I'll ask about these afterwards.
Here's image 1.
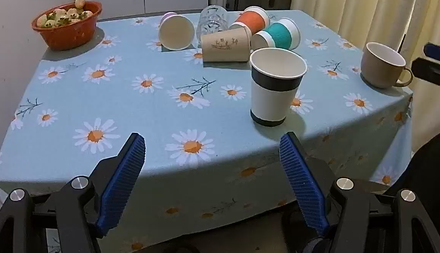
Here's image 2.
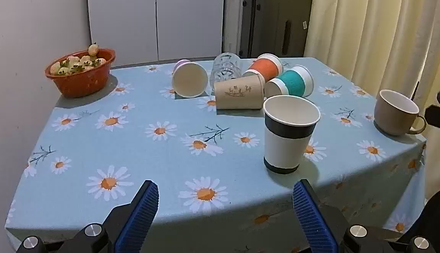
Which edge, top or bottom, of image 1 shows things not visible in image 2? bottom
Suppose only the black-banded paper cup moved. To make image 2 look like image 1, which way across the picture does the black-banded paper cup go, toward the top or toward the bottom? toward the top
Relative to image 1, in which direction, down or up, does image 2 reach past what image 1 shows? up
